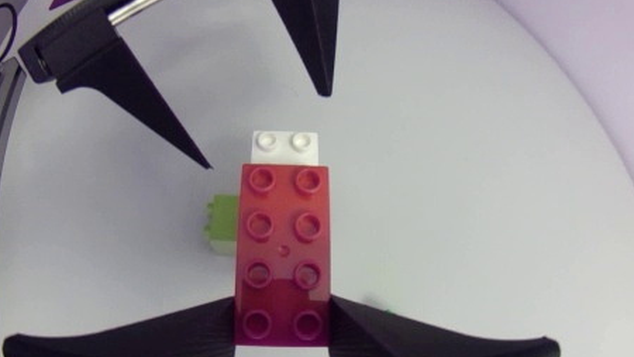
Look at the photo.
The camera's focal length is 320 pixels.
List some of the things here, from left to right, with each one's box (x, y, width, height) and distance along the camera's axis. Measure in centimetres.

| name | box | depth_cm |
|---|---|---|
| green toy brick | [204, 195, 34, 60] | 19.0 |
| white toy brick | [251, 131, 67, 34] | 15.1 |

